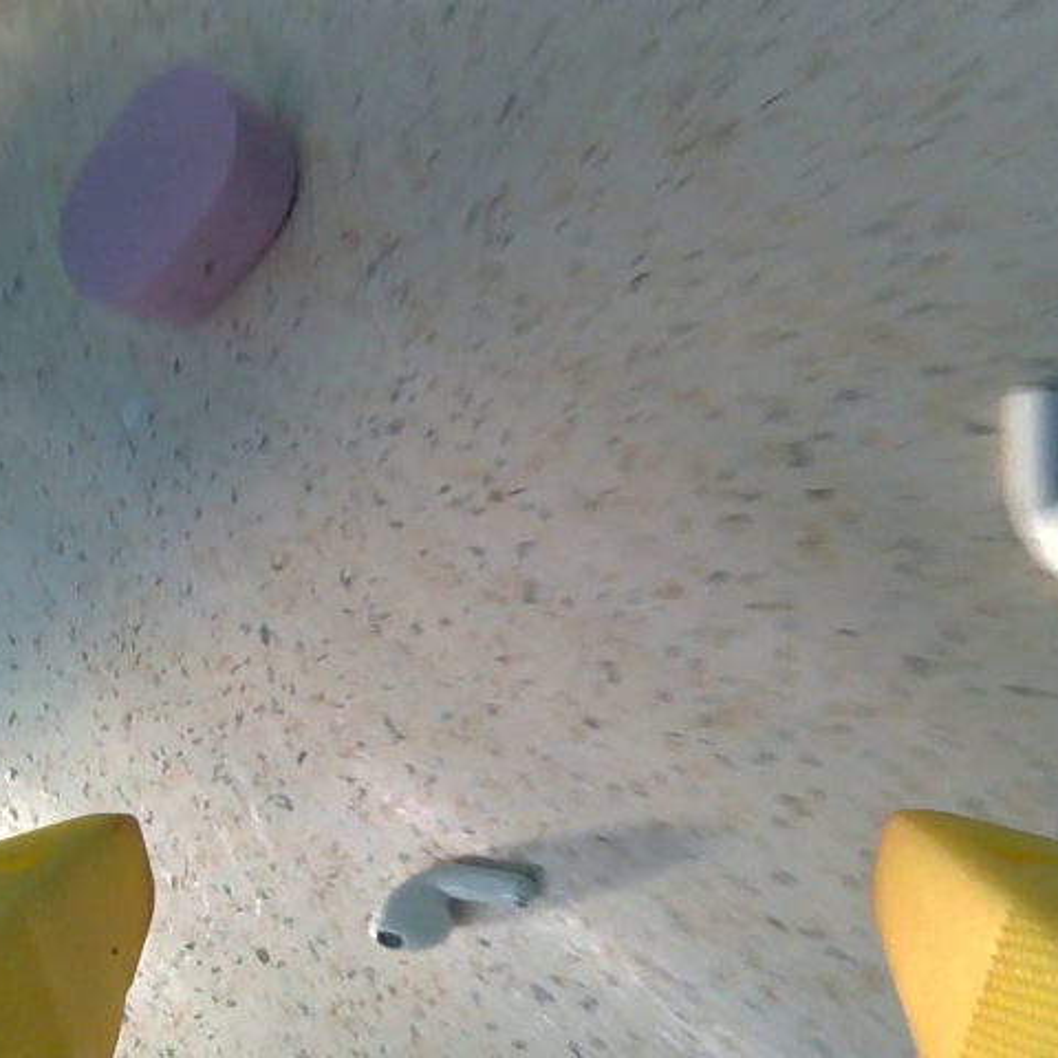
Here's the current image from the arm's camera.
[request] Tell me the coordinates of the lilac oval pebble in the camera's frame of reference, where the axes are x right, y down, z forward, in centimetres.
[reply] (-6.8, -7.4, 18.6)
